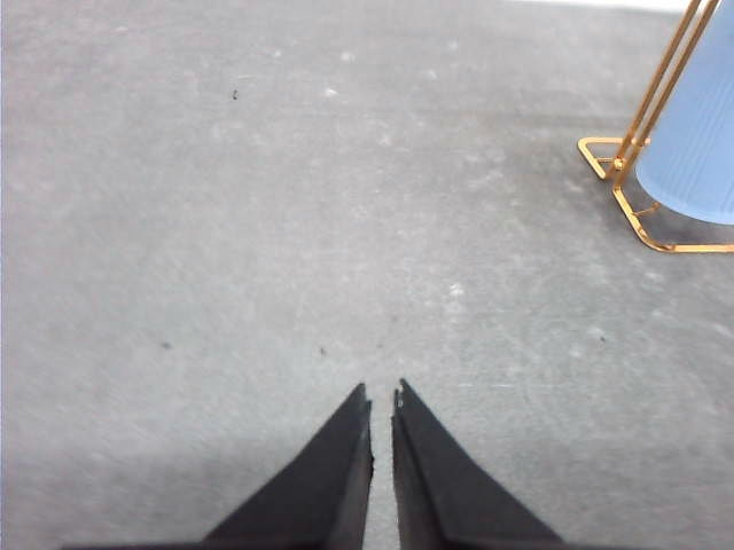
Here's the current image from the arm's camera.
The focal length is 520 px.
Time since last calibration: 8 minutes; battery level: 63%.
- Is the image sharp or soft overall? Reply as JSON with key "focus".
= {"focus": "soft"}
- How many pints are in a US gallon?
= 8 pints
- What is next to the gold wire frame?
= A light blue, cup-like object is next to the gold wire frame.
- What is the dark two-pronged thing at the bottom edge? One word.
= Gripper
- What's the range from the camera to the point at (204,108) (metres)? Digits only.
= 0.404
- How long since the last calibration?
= It has been 8 minutes since the last calibration.
